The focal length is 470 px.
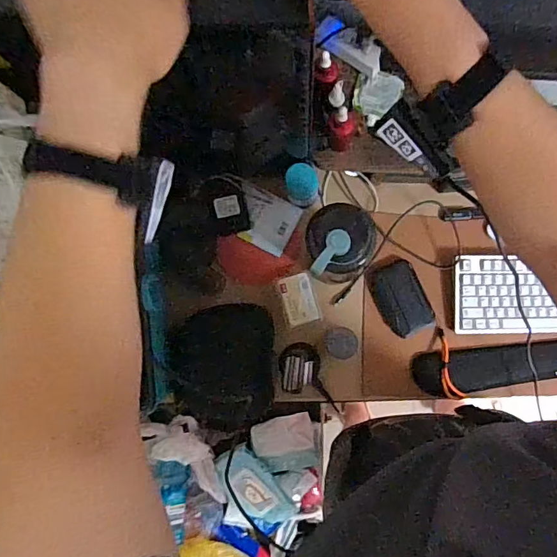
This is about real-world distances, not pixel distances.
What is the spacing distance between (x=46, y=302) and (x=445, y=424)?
0.500m

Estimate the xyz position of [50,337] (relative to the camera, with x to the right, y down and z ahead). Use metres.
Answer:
(-0.130, 0.036, 0.311)

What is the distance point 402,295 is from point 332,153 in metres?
0.254

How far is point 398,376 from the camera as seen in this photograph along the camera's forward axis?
756mm

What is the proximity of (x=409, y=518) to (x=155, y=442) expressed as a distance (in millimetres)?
662

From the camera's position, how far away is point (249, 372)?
940 mm

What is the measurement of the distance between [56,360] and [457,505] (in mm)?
275

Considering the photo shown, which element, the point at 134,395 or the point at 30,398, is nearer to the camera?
the point at 30,398

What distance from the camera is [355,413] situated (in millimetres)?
1374

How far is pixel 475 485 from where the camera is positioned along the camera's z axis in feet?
1.019

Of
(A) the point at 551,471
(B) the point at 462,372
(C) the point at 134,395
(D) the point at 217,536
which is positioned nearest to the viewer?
(A) the point at 551,471

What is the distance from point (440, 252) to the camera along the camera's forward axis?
0.768 metres

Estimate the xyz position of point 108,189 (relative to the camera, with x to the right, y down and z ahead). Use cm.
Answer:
(-10.3, -5.5, 33.2)

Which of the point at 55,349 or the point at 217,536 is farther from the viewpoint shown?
the point at 217,536

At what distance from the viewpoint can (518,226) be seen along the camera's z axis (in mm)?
336

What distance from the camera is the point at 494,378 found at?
2.371 ft

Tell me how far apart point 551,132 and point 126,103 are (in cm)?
29.0

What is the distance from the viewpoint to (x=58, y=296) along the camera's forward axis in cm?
31.3

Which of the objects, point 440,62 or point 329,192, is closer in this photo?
point 440,62

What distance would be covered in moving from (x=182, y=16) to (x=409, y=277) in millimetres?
519

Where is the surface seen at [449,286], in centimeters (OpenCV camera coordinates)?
(29.6, 1.5, 76.6)

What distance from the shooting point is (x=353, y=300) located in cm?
77.7

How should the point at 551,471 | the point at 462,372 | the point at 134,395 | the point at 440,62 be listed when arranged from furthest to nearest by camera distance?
the point at 462,372 > the point at 134,395 > the point at 440,62 > the point at 551,471
